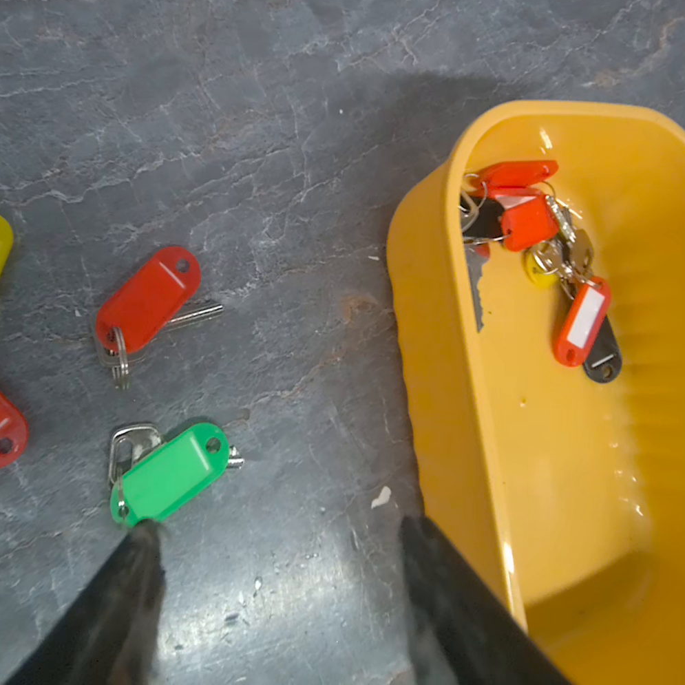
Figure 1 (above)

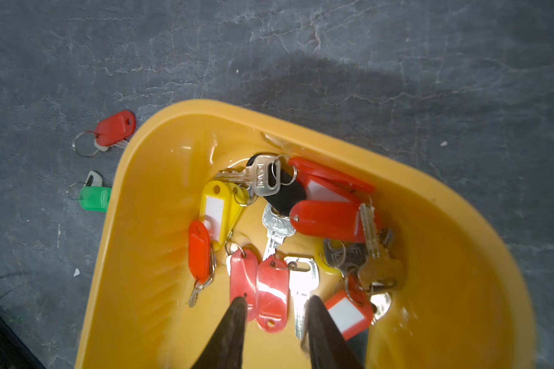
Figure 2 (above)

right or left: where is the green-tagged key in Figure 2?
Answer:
left
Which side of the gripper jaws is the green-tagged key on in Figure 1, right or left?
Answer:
left
